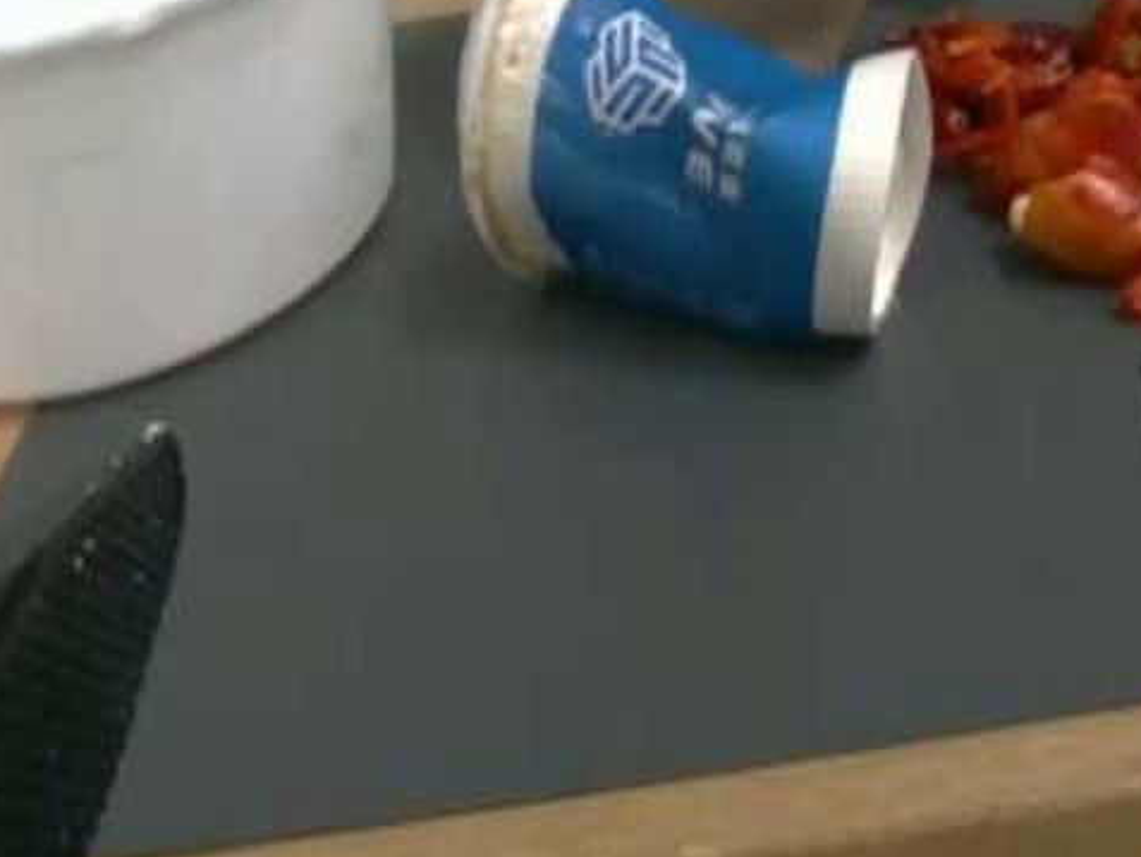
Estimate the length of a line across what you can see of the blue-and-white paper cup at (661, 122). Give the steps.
Real span ≈ 12.9 cm
Edges: (464, 57), (920, 209)
Span in the image = √((920 - 464)² + (209 - 57)²) = 481 px
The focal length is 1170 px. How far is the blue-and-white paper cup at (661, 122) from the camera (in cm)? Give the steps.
Distance from the camera = focal length × real span / span in the image = 1170 × 12.9 / 481 = 31.4 cm
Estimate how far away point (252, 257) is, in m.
0.36
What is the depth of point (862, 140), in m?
0.28
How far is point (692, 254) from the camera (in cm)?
30.9
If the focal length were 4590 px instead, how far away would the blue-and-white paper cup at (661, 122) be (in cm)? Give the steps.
Distance from the camera = focal length × real span / span in the image = 4590 × 12.9 / 481 = 123.1 cm
